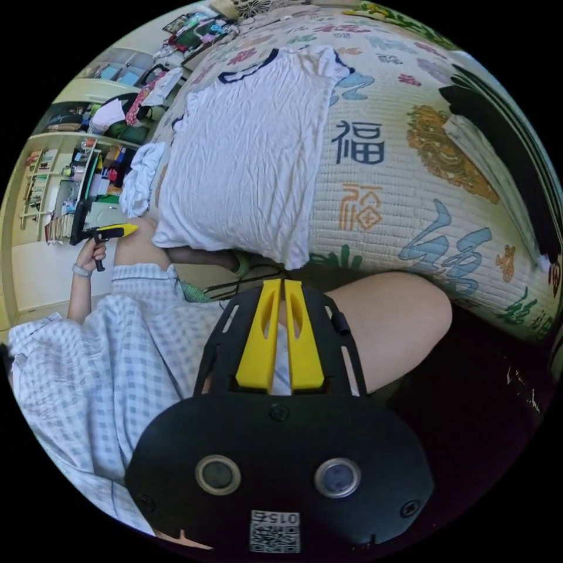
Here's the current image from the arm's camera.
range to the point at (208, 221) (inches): 13.2
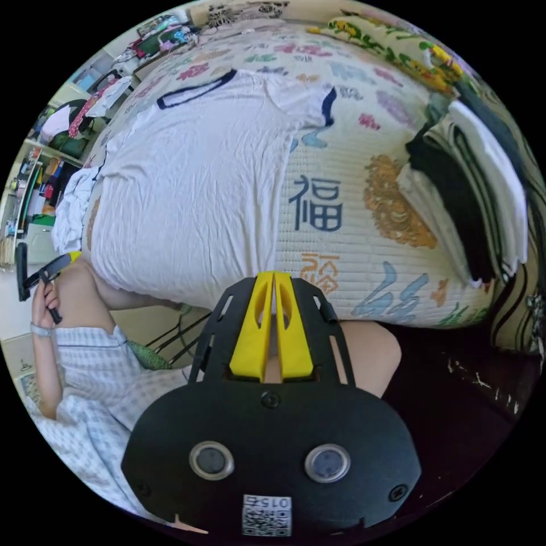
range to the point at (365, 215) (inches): 8.3
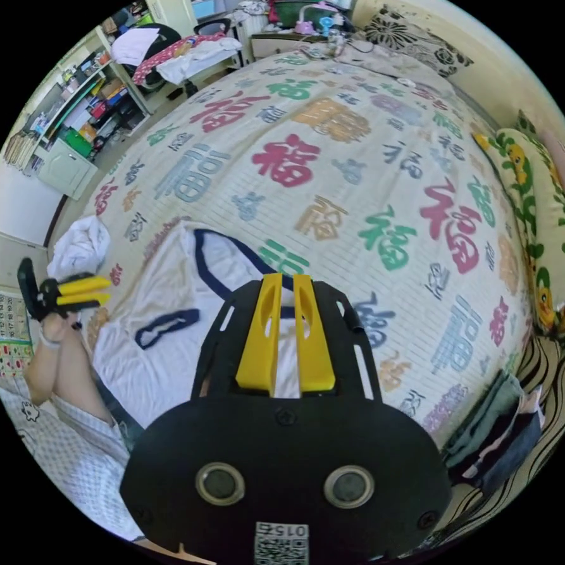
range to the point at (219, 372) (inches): 2.4
